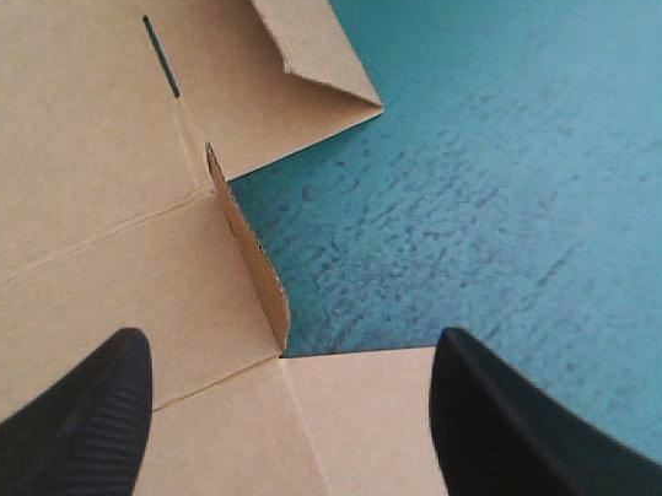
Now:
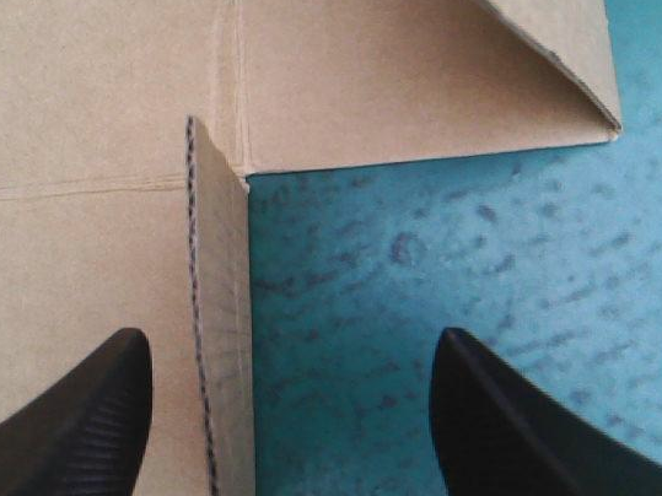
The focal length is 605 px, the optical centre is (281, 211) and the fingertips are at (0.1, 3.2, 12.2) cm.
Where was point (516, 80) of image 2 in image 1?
[329, 100]
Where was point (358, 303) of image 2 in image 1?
[295, 227]
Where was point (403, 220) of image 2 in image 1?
[303, 180]
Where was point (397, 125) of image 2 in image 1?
[284, 137]
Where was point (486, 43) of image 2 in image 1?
[308, 88]
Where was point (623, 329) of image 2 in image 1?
[416, 193]
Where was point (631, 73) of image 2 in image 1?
[380, 79]
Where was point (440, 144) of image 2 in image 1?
[307, 139]
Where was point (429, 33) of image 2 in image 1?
[282, 91]
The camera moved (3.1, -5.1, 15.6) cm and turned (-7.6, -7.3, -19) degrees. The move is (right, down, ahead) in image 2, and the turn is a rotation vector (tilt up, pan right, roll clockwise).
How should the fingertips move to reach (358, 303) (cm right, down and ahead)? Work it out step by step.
Same point in image 1: (295, 227)
Lens distortion: small
Corrected for the turn = (295, 227) rotated by (7.6, 7.3, 19) degrees = (379, 164)
Shift in y = 164 - 303 = -139 px
Pixels from centre = 164 - 211 = -47 px
Depth = (focal length * move down - pixels from centre * move ahead) / shift = (605 * (-5.1) - (-47) * 15.6) / (-139) = (-3085.5 - (-733.2)) / (-139) = -2352.3 / (-139) = 16.9 cm
Right of the camera = (x - centre x) * depth / focal length = (358 - 281) * 16.9 / 605 = 2.2 cm
Down from the camera = (y - centre y) * depth / focal length = (303 - 211) * 16.9 / 605 = 2.6 cm
From the fingertips = (right, down, depth) - fingertips = (2.2, 2.6, 16.9) - (0.1, 3.2, 12.2) = (2.1, -0.6, 4.7) cm
Between the fingers? no
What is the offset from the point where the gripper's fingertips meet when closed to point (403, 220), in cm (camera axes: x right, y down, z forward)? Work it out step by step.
Same point in image 1: (303, 180)
Lens distortion: small
Corrected for the turn = (303, 180) rotated by (7.6, 7.3, 19) degrees = (403, 121)
Shift in y = 121 - 220 = -99 px
Pixels from centre = 121 - 211 = -90 px
Depth = (focal length * move down - pixels from centre * move ahead) / shift = (605 * (-5.1) - (-90) * 15.6) / (-99) = (-3085.5 - (-1404)) / (-99) = -1681.5 / (-99) = 17.0 cm
Right of the camera = (x - centre x) * depth / focal length = (403 - 281) * 17.0 / 605 = 3.4 cm
Down from the camera = (y - centre y) * depth / focal length = (220 - 211) * 17.0 / 605 = 0.3 cm
From the fingertips = (right, down, depth) - fingertips = (3.4, 0.3, 17.0) - (0.1, 3.2, 12.2) = (3.3, -2.9, 4.8) cm
Between the fingers? no
